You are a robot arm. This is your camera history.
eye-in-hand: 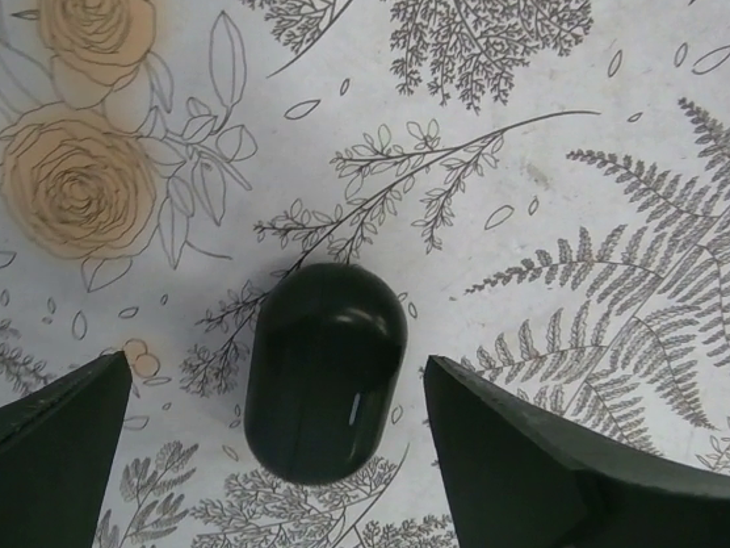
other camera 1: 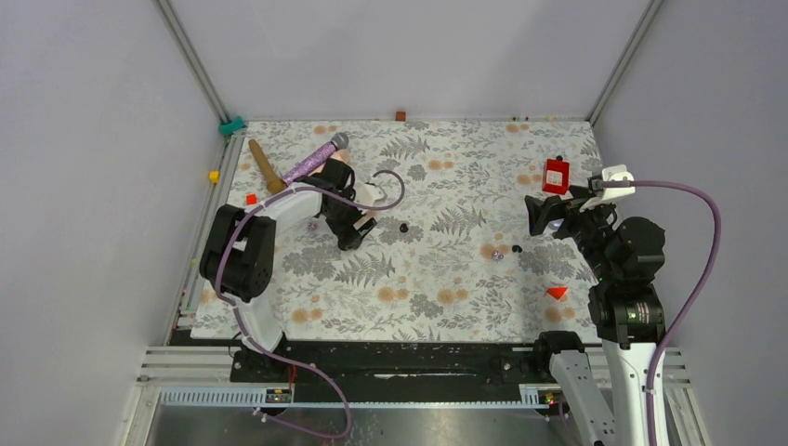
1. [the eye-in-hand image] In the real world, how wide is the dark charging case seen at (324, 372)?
0.038 meters.
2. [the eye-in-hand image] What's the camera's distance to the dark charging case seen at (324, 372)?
0.142 meters.
